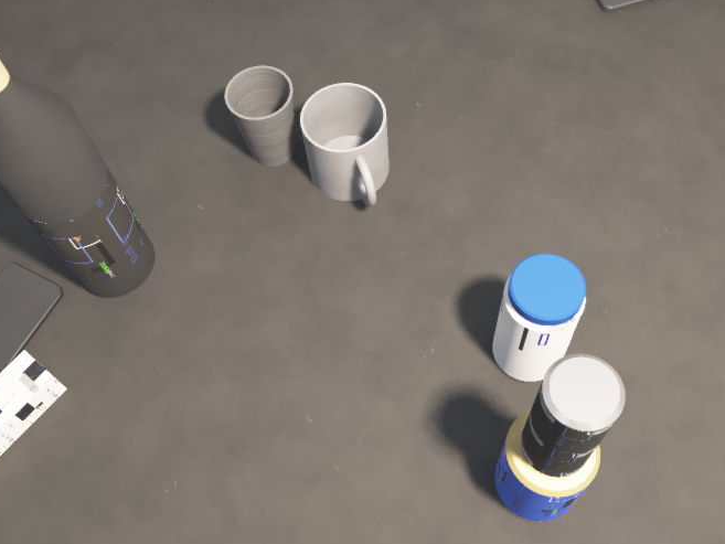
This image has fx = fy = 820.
Along the camera's viewing axis, the jar at (537, 316) is 66.9 centimetres out.
The scene depth at the bottle at (56, 179) is 67.9 centimetres.
The vector from the mug at (341, 129) to the bottle at (56, 179) has a length of 35.0 centimetres.
The spot at (467, 258) is at a depth of 86.0 centimetres.
